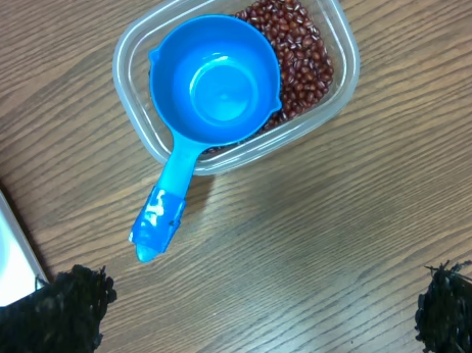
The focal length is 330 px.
<question>Based on this wrist cam shot, is the small blue scoop left of where the TCP is now?</question>
<answer>Yes</answer>
<question>Give the up/down error between the gripper's forward axis and the small blue scoop, measured in the wrist camera view.</question>
<answer>Up: 3.0 centimetres</answer>
